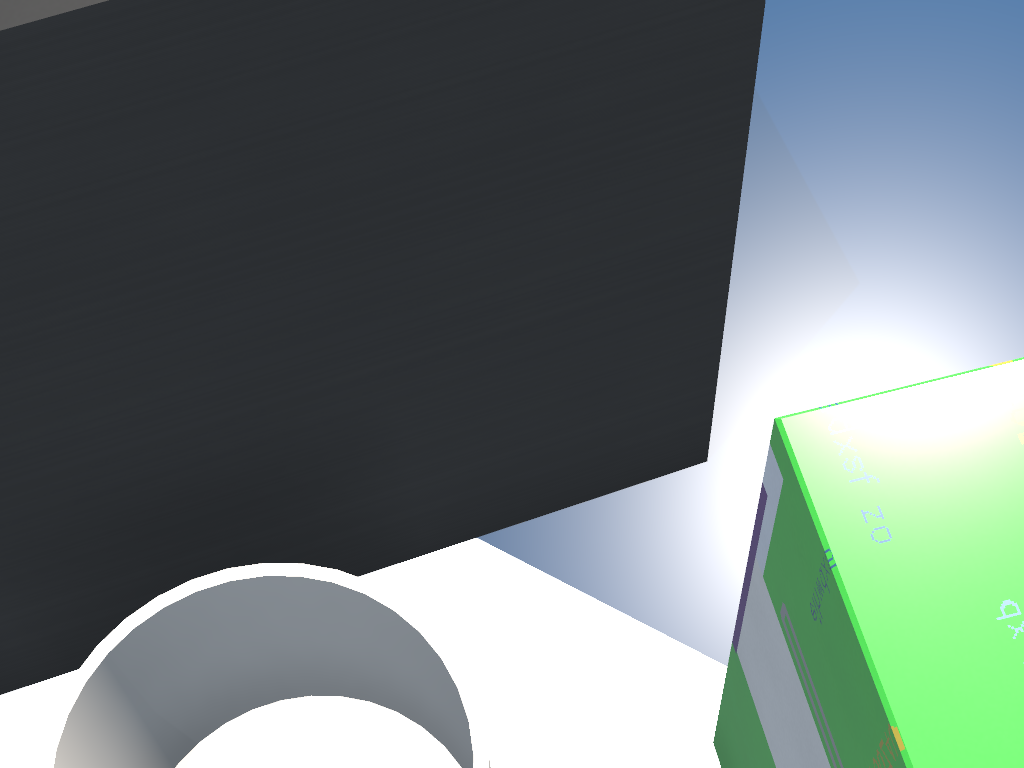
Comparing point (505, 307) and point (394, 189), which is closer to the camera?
point (394, 189)

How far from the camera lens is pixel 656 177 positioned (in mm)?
349

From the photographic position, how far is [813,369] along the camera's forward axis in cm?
48.1

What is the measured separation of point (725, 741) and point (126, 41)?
0.222 meters

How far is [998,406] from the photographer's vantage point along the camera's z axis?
11.30 inches

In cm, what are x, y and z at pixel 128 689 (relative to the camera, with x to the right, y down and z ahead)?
(-8.2, 6.6, 38.3)

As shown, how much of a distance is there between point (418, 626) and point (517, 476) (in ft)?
0.261

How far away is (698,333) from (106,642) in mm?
148

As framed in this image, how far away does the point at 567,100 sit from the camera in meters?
0.319

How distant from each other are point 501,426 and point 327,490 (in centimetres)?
4.3

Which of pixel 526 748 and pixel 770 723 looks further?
pixel 526 748

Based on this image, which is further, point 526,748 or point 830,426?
point 526,748

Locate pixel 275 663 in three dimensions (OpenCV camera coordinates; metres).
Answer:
(-0.055, 0.065, 0.414)

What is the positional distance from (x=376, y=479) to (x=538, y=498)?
54mm

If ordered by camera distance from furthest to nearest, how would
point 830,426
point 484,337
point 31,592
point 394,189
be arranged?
point 31,592 → point 484,337 → point 394,189 → point 830,426

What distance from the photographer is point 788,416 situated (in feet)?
0.944

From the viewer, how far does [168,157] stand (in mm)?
296

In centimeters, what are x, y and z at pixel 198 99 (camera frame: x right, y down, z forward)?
(-5.0, -4.6, 28.7)

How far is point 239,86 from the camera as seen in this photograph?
28.8 cm

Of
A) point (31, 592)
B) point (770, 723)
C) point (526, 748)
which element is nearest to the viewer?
point (770, 723)

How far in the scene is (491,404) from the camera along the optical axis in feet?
1.323

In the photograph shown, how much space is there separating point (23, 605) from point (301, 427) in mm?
82

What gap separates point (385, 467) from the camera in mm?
411
